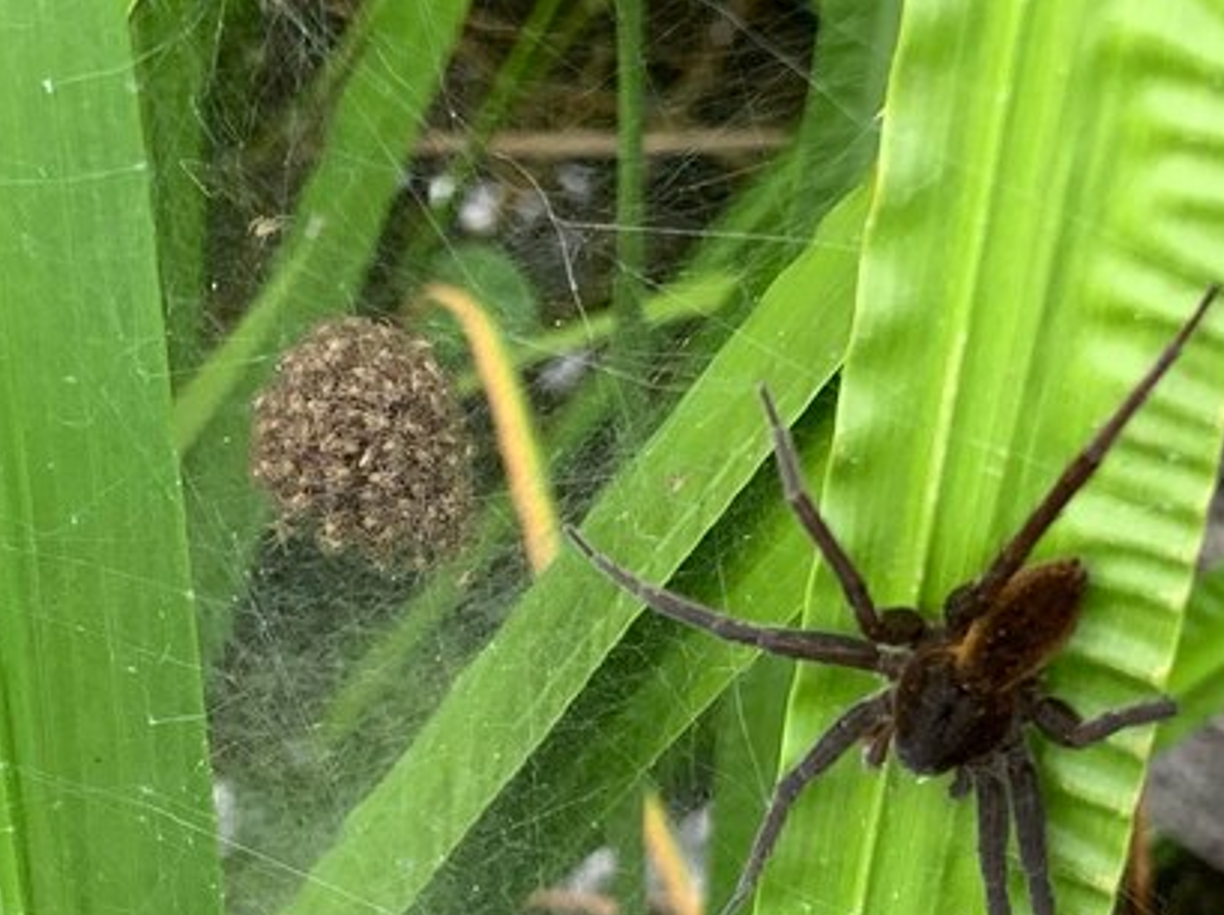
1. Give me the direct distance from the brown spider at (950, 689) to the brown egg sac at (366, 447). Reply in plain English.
The distance from the brown spider at (950, 689) to the brown egg sac at (366, 447) is 60 mm.
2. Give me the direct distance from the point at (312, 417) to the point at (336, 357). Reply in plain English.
The distance from the point at (312, 417) to the point at (336, 357) is 6 mm.
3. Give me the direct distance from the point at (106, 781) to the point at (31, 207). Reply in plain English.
The distance from the point at (106, 781) to the point at (31, 207) is 40 mm.
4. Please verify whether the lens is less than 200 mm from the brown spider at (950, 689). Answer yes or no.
yes
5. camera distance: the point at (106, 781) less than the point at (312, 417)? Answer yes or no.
yes
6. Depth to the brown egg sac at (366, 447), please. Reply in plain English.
The distance from the camera to the brown egg sac at (366, 447) is 201 mm.
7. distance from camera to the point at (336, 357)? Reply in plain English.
The distance between the lens and the point at (336, 357) is 199 mm.
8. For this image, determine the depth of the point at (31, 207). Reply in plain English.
In camera coordinates, the point at (31, 207) has a depth of 152 mm.
